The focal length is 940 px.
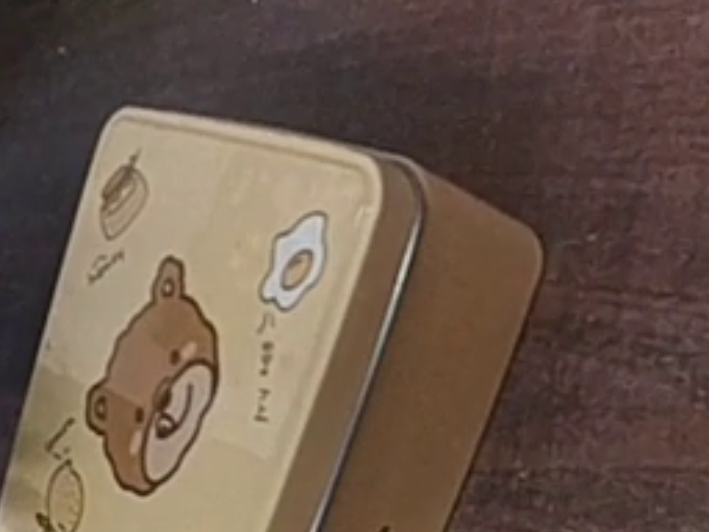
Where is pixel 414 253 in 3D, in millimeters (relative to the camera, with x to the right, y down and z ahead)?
(12, -3, 192)

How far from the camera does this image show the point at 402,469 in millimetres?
206

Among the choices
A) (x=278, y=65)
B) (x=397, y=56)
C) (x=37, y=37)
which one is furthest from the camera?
(x=37, y=37)

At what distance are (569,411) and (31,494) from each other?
15.2cm

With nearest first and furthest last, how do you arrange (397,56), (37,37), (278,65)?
(397,56), (278,65), (37,37)

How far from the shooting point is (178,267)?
0.228m

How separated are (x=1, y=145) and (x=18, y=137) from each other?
0.063ft

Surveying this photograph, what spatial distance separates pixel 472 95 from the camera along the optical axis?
260 millimetres

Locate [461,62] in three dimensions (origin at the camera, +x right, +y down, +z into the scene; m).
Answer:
(0.031, -0.058, 0.265)

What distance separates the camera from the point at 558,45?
24.5 centimetres

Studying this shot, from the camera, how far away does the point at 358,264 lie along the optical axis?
0.611ft

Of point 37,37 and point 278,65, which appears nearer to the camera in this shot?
point 278,65

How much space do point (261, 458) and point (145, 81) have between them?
0.737 ft

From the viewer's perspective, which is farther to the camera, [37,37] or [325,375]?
[37,37]

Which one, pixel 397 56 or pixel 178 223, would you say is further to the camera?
pixel 397 56

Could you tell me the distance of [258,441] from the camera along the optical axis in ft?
0.636

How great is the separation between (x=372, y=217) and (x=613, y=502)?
8.4cm

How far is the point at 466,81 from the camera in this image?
10.32 inches

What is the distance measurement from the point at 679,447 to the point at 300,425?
0.272ft

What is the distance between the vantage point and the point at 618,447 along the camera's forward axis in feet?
0.670

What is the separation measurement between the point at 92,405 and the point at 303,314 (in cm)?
8.0

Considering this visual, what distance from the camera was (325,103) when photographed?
299 millimetres

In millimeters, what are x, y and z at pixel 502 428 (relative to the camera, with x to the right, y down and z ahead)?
(36, 39, 226)
